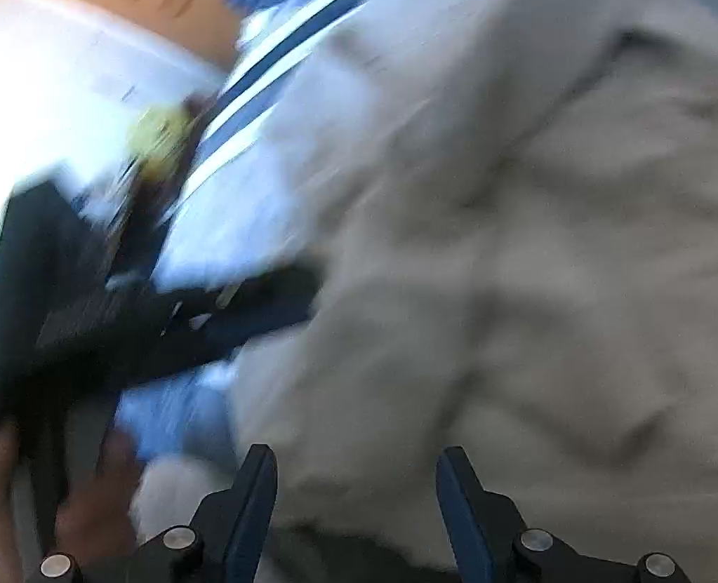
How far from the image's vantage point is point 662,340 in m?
0.139

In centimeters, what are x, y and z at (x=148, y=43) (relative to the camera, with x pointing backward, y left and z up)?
(-203.2, 122.9, 151.5)

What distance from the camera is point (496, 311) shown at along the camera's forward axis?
0.662 ft

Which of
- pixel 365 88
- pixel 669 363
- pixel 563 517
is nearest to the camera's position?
pixel 669 363

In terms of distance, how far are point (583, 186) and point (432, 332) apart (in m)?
0.107

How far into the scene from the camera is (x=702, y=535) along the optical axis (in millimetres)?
109

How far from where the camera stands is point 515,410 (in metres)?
0.183

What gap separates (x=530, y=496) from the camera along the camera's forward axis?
0.565 ft

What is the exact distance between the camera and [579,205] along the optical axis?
0.598 ft

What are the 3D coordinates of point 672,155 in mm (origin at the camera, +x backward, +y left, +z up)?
(-150, -141, 66)

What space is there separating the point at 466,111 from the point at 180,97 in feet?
7.980

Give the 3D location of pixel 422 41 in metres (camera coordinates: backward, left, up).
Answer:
(-0.347, -0.058, 0.232)

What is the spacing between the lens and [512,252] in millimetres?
204

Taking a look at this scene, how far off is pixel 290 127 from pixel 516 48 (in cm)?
25.6

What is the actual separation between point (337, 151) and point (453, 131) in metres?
0.119

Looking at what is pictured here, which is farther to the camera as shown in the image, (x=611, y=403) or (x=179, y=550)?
(x=611, y=403)

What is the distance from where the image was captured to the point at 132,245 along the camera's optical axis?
1.454 meters

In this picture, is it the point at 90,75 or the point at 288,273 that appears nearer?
the point at 288,273

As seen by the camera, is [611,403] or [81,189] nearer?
[611,403]

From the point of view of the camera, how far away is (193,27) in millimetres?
1959

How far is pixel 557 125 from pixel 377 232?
126 millimetres

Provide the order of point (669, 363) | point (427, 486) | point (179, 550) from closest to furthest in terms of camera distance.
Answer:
point (179, 550) < point (669, 363) < point (427, 486)

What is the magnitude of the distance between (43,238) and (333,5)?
0.694m
